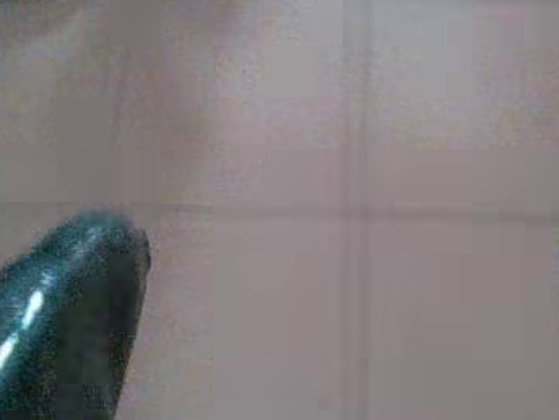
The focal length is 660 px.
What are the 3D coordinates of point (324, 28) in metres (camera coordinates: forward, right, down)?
(0.851, 0.058, -0.234)

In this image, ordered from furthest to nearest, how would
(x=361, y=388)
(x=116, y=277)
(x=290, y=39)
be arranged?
(x=290, y=39)
(x=361, y=388)
(x=116, y=277)

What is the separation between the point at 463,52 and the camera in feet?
2.730

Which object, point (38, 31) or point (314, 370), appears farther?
point (38, 31)

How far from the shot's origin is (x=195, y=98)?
0.831 m

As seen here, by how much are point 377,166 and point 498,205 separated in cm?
15.1

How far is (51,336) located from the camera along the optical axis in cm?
7.0

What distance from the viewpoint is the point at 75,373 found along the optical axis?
7.6 cm

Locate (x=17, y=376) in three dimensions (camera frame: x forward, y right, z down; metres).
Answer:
(0.064, -0.025, 0.016)

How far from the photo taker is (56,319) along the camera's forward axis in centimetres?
7.1

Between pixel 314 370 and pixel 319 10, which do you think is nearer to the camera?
pixel 314 370

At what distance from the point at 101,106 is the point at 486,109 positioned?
479mm

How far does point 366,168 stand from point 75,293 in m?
0.732

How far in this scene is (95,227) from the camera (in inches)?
3.43

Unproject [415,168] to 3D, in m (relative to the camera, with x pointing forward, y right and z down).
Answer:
(0.792, 0.164, -0.050)

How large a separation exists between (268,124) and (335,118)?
0.083 m

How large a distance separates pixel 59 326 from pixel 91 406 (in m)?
0.015

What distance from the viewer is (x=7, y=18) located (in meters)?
0.871

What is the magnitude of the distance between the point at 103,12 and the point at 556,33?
58.7cm

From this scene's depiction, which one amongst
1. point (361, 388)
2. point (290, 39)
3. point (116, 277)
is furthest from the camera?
point (290, 39)

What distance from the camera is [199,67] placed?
2.762ft

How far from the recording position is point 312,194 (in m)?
0.788

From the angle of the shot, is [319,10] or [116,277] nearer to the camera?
[116,277]
